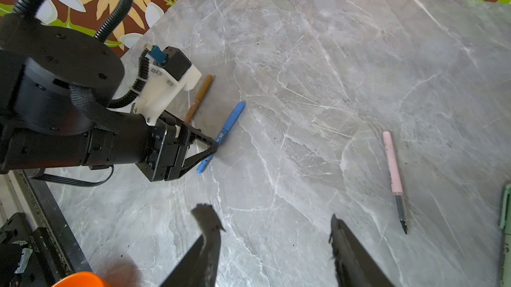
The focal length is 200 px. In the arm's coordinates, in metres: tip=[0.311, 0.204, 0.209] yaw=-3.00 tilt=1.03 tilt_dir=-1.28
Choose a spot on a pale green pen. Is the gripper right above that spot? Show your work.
Pale green pen: pixel (510, 252)
Going straight down, the gripper lands at: (310, 241)
Offset right in the image ~ 0.203 m
Offset up in the image ~ -0.013 m
Image right, in the arm's axes = (cos(yaw), sin(yaw)) = (cos(-3.00), sin(-3.00)) = (-0.990, -0.141)
Image up, in the arm's axes = (-sin(yaw), cos(yaw)) = (0.141, -0.990)
Move = offset right * image right + offset up * image up = 0.203 * (-0.990, -0.141) + (-0.013) * (0.141, -0.990) = (-0.203, -0.016) m
Target = tip + move = (0.311, 0.204) + (-0.203, -0.016) = (0.108, 0.188) m
Length of the move = sqrt((-0.203)**2 + (-0.016)**2) = 0.204 m
Lined up (within 0.02 m)? 0.204 >= 0.02, so no
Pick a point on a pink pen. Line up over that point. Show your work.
Pink pen: pixel (393, 167)
Going straight down, the gripper lands at: (310, 241)
Offset right in the image ~ 0.119 m
Offset up in the image ~ 0.078 m
Image right, in the arm's axes = (cos(yaw), sin(yaw)) = (cos(-3.00), sin(-3.00)) = (-0.990, -0.141)
Image up, in the arm's axes = (-sin(yaw), cos(yaw)) = (0.141, -0.990)
Move = offset right * image right + offset up * image up = 0.119 * (-0.990, -0.141) + 0.078 * (0.141, -0.990) = (-0.107, -0.094) m
Target = tip + move = (0.311, 0.204) + (-0.107, -0.094) = (0.204, 0.110) m
Length of the move = sqrt((-0.107)**2 + (-0.094)**2) = 0.142 m
Already lined up (within 0.02 m)? 0.142 >= 0.02, so no
